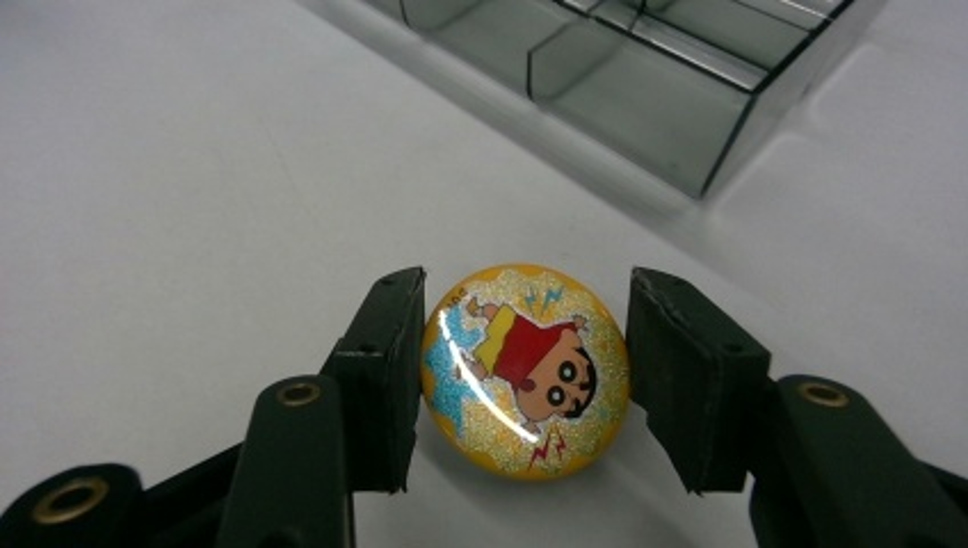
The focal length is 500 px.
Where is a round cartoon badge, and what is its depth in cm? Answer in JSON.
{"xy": [526, 359], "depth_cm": 8.6}
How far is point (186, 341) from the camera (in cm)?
12.6
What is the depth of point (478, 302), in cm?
9.1
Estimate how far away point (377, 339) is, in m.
0.070
